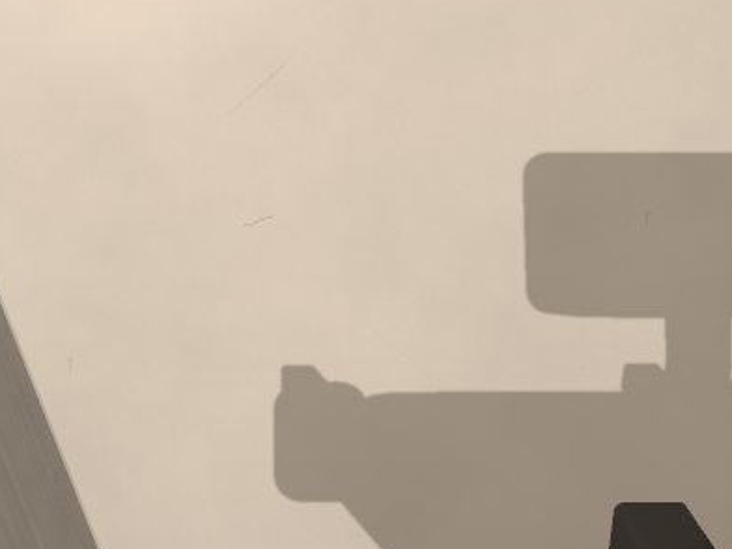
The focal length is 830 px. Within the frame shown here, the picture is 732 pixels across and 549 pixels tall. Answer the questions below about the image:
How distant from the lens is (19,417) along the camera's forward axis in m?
0.972

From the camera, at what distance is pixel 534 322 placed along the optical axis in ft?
0.849

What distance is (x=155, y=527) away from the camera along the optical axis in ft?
0.907

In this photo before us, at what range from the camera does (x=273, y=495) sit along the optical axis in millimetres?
275

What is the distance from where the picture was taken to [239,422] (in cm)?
26.5

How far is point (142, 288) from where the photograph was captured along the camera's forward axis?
248mm

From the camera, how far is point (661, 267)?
0.255 m

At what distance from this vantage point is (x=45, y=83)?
0.742 feet

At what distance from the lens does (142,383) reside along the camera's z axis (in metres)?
0.259
